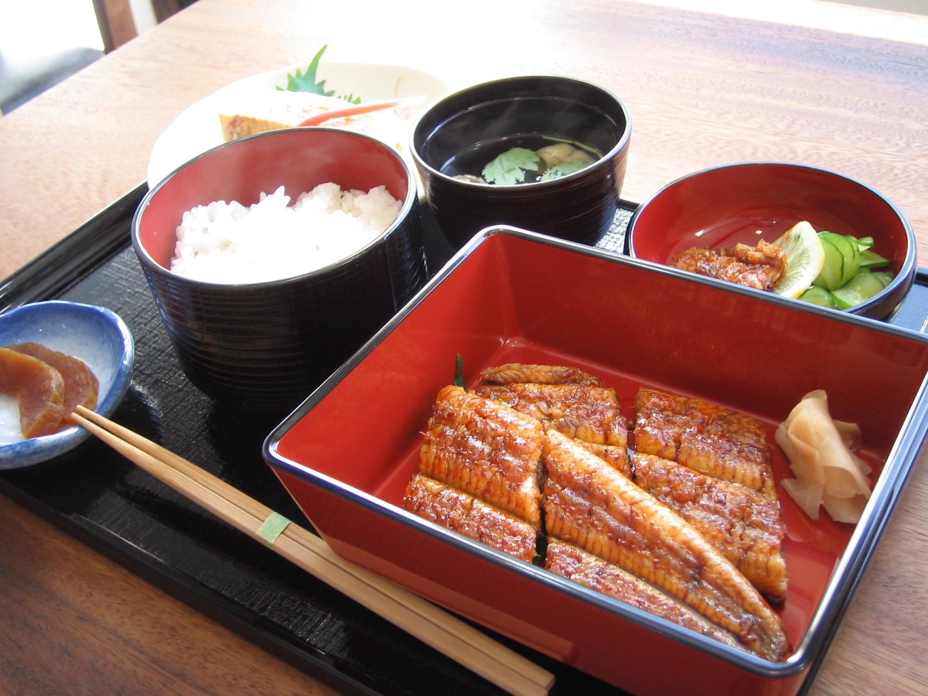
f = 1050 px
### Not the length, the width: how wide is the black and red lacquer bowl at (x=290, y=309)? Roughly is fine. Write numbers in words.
five inches

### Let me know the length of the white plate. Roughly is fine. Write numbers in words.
seven inches

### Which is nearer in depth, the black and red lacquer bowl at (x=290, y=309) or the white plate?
the black and red lacquer bowl

